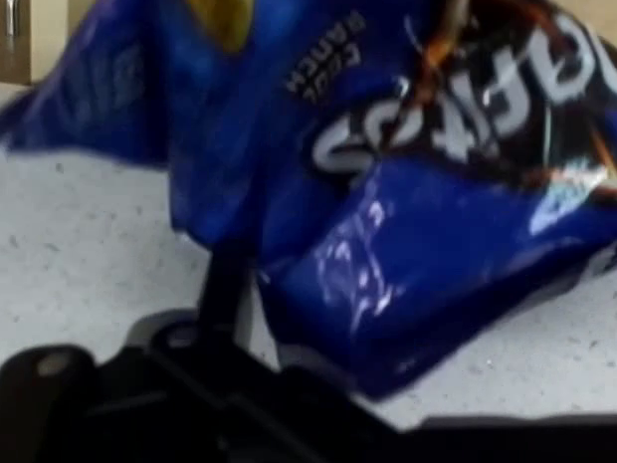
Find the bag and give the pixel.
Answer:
[382, 97]

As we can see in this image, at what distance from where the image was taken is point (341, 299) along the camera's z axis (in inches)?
5.16

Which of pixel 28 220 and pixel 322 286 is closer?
pixel 322 286

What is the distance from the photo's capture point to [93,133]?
0.15 metres

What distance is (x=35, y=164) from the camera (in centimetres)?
19.1

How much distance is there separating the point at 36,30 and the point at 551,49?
178 mm

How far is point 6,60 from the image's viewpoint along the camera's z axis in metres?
0.37

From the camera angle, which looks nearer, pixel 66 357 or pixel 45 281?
pixel 66 357

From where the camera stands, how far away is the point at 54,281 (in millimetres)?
205

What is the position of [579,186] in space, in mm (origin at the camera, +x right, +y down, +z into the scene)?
(50, -8, 133)

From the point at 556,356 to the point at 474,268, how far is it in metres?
0.09

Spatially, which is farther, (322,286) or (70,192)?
(70,192)

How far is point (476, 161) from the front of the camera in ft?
0.43

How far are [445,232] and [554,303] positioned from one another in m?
0.08

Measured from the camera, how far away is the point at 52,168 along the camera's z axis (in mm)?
191

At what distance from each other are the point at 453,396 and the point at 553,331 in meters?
0.03

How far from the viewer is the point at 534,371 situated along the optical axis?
20.9 centimetres

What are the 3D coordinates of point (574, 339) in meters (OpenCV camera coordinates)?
(0.074, 0.029, 0.204)
